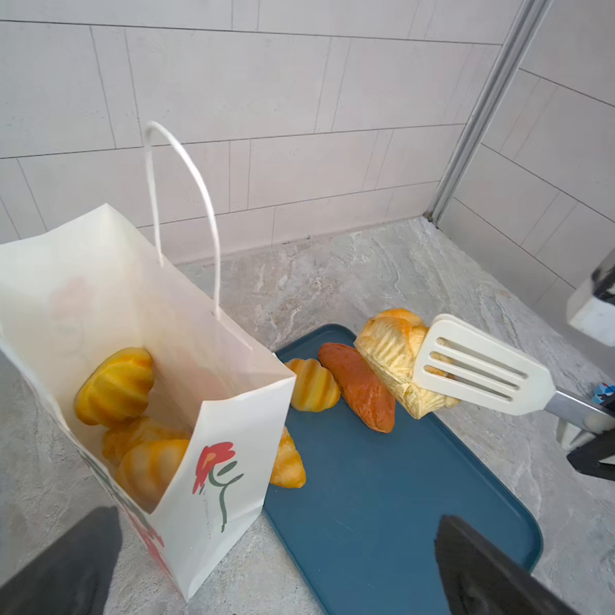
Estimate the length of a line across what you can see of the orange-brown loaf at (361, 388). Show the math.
Physical span ≈ 14.4 cm
Opposite edges: (325, 343), (392, 427)
Span in pixels = √((392 - 325)² + (427 - 343)²) = 107 px
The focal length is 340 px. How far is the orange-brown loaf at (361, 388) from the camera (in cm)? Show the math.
Depth = focal length · physical span / span in pixels = 340 · 14.4 / 107 = 45.8 cm
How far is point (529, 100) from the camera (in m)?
0.66
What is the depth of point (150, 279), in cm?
29.3
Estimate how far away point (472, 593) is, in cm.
7.5
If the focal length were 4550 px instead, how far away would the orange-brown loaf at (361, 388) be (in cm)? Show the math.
Depth = focal length · physical span / span in pixels = 4550 · 14.4 / 107 = 612.3 cm
